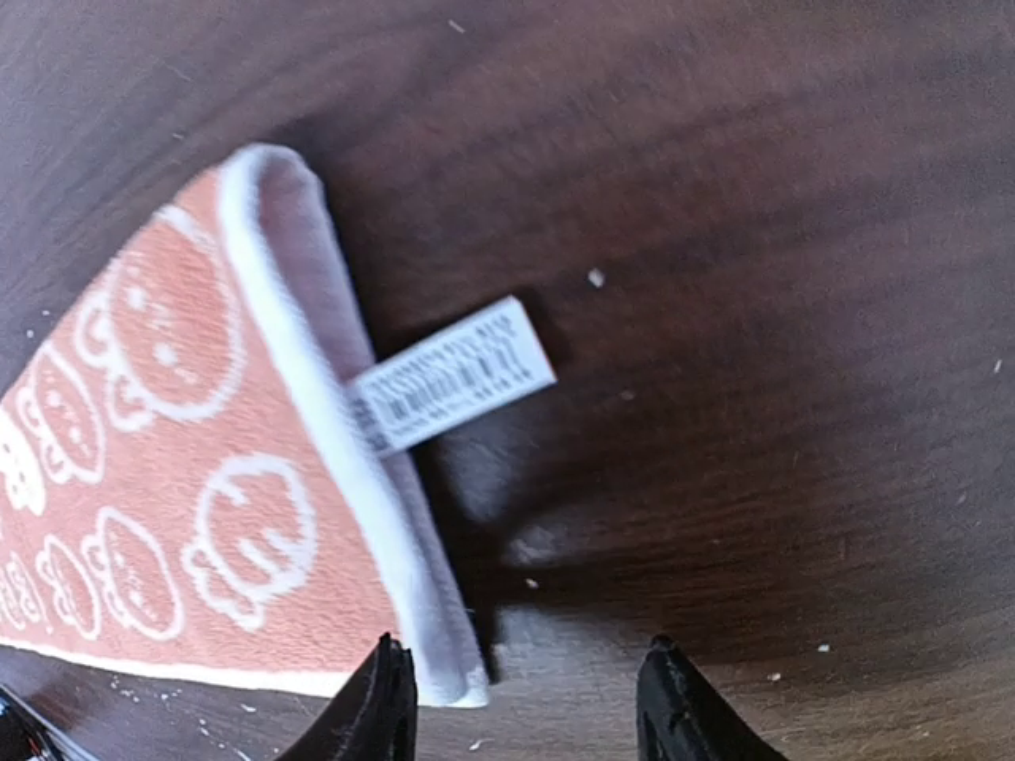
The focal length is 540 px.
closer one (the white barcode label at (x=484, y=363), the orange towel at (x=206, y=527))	The white barcode label
